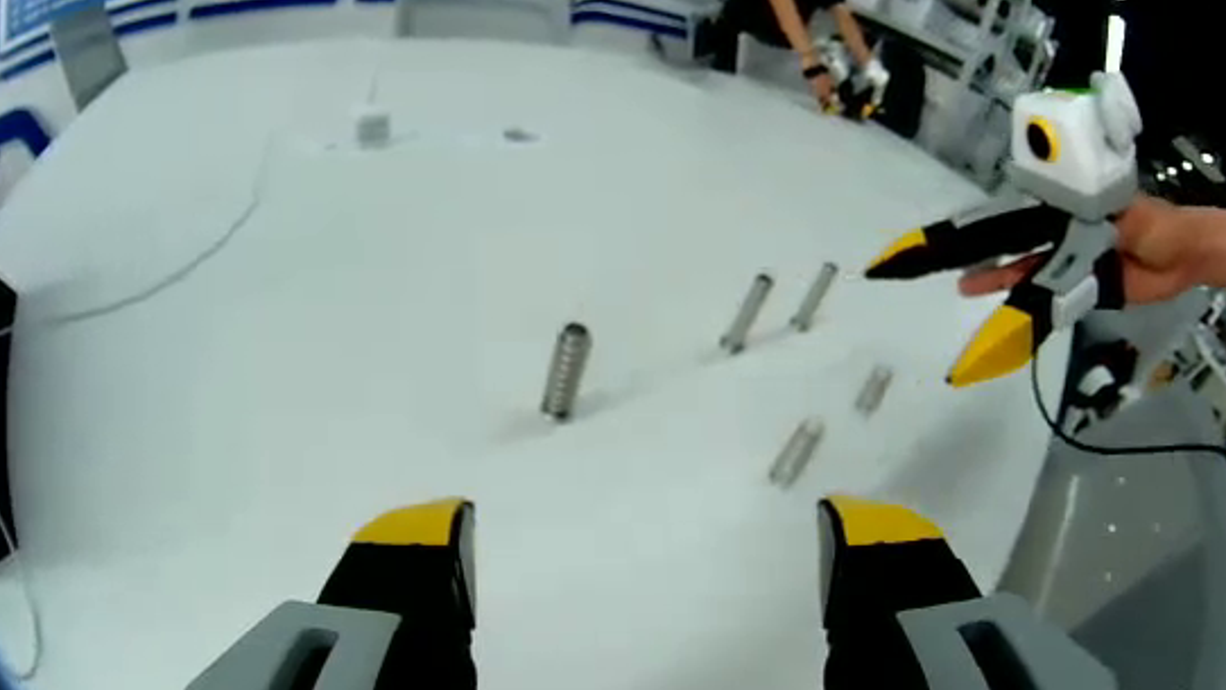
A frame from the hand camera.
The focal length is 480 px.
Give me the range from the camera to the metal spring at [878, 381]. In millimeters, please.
310 millimeters
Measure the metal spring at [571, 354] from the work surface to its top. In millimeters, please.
56 millimeters
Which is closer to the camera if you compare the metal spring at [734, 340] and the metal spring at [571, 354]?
the metal spring at [571, 354]
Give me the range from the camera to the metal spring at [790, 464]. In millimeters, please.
236 millimeters
